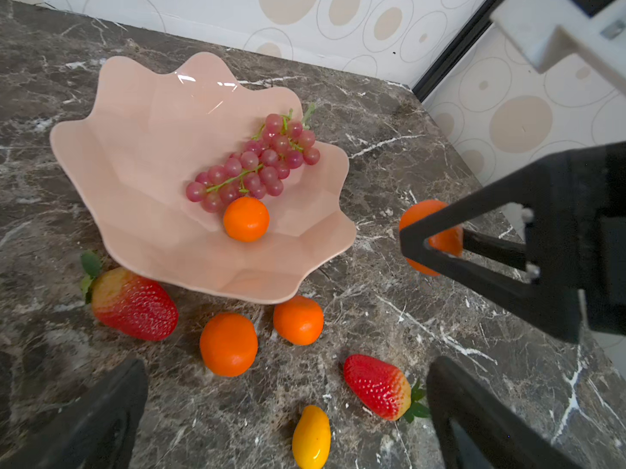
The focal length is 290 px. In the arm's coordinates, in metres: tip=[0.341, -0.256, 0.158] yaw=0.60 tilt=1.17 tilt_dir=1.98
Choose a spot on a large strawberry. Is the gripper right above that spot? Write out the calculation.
Large strawberry: pixel (132, 305)
Going straight down, the gripper lands at: (193, 418)
Gap right in the picture ~ -0.057 m
Gap up in the picture ~ 0.056 m
Picture right, in the arm's axes = (cos(yaw), sin(yaw)) = (cos(0.60), sin(0.60)) = (0.825, 0.565)
Picture up, in the arm's axes = (-sin(yaw), cos(yaw)) = (-0.565, 0.825)
Move = gap right * picture right + gap up * picture up = -0.057 * (0.825, 0.565) + 0.056 * (-0.565, 0.825) = (-0.079, 0.014) m
Target = tip + move = (0.341, -0.256) + (-0.079, 0.014) = (0.262, -0.242) m
Distance to move = sqrt((-0.079)**2 + 0.014**2) = 0.080 m
Lined up (within 0.02 m)? 0.080 >= 0.02, so no
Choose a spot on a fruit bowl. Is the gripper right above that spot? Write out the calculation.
Fruit bowl: pixel (166, 124)
Going straight down, the gripper lands at: (193, 418)
Gap right in the picture ~ -0.075 m
Gap up in the picture ~ 0.229 m
Picture right, in the arm's axes = (cos(yaw), sin(yaw)) = (cos(0.60), sin(0.60)) = (0.825, 0.565)
Picture up, in the arm's axes = (-sin(yaw), cos(yaw)) = (-0.565, 0.825)
Move = gap right * picture right + gap up * picture up = -0.075 * (0.825, 0.565) + 0.229 * (-0.565, 0.825) = (-0.191, 0.147) m
Target = tip + move = (0.341, -0.256) + (-0.191, 0.147) = (0.150, -0.109) m
Distance to move = sqrt((-0.191)**2 + 0.147**2) = 0.241 m
Lined up (within 0.02 m)? 0.241 >= 0.02, so no
